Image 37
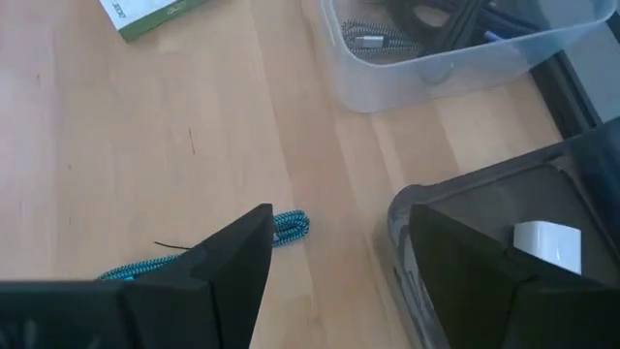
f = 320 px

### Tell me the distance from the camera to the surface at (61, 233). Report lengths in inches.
Depth: 9.6in.

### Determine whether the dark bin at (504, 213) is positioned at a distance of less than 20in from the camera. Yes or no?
Yes.

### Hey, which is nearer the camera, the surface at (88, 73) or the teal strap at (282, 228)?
Should be the teal strap at (282, 228).

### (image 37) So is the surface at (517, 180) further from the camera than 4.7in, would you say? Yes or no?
Yes.

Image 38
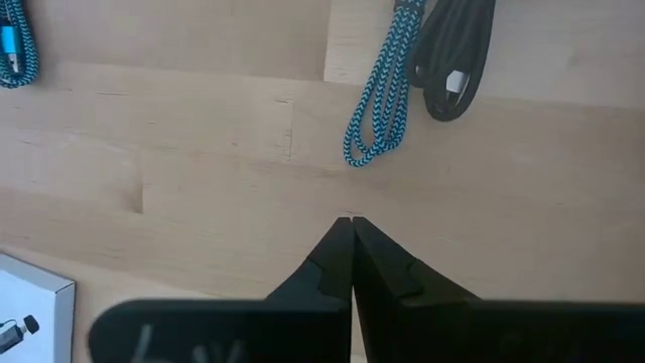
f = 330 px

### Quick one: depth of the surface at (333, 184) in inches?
That's 7.1in.

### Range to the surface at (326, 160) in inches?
Roughly 7.1in from the viewpoint.

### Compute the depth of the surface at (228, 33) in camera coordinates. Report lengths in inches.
Somewhere near 7.1in.

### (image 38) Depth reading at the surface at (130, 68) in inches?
That's 7.9in.

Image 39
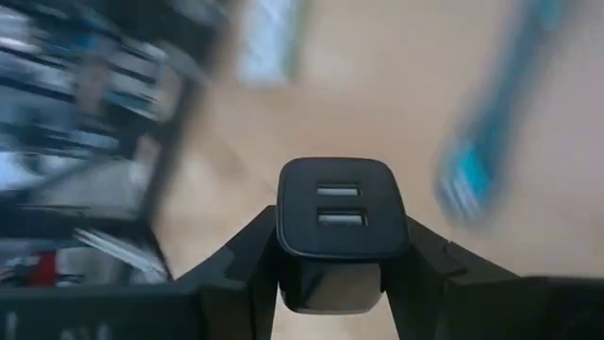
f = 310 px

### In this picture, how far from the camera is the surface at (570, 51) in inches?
6.3in, roughly.

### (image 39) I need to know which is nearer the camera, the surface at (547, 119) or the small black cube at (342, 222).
I'd say the small black cube at (342, 222).

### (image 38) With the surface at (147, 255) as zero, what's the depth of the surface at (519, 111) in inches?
Looks like -2.8in.

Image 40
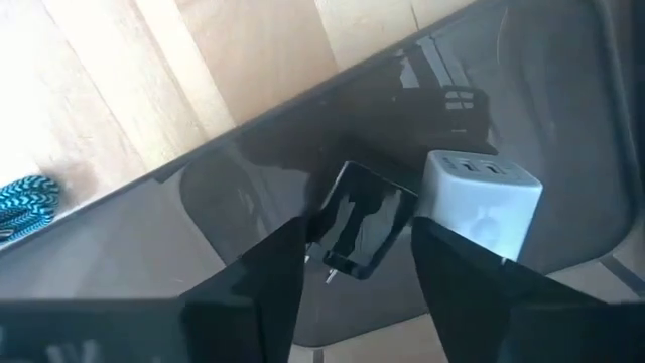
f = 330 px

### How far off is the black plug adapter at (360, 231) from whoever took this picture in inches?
4.5in.

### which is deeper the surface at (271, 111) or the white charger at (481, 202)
The surface at (271, 111).

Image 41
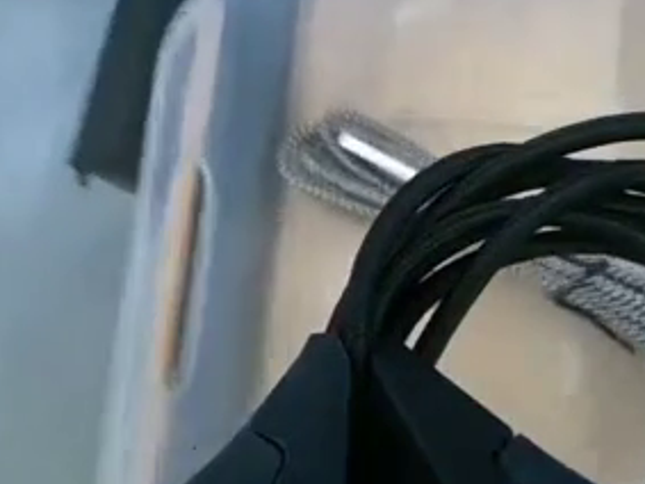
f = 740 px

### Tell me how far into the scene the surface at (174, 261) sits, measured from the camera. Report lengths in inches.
7.8in.

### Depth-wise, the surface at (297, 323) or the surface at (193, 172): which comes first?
The surface at (193, 172) is closer.

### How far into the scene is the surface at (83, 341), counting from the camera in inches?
Close to 43.1in.

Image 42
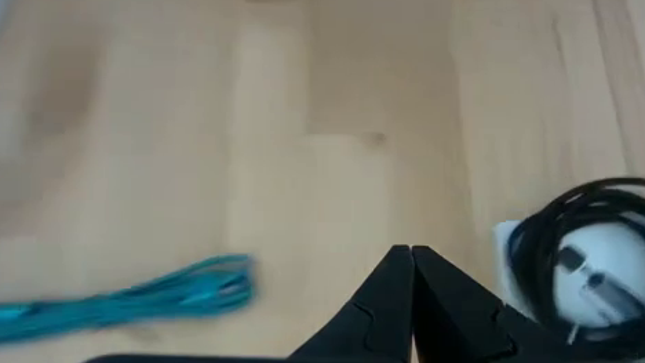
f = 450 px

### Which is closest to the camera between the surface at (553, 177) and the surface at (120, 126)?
The closer one is the surface at (553, 177).

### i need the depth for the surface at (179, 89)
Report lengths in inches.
Approximately 11.7in.

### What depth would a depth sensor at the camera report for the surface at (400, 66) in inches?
Close to 11.2in.

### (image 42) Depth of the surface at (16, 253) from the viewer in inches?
Looks like 10.8in.

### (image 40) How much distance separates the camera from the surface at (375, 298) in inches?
Its depth is about 6.3in.

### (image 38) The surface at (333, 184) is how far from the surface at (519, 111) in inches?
I get 3.8in.

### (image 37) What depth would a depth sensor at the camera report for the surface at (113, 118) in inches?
It's roughly 10.7in from the lens.

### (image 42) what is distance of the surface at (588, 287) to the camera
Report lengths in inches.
It's 8.4in away.

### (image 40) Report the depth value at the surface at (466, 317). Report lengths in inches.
Approximately 2.9in.

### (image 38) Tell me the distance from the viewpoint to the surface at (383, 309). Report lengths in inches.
2.9in from the camera.

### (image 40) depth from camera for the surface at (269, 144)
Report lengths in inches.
Approximately 5.3in.

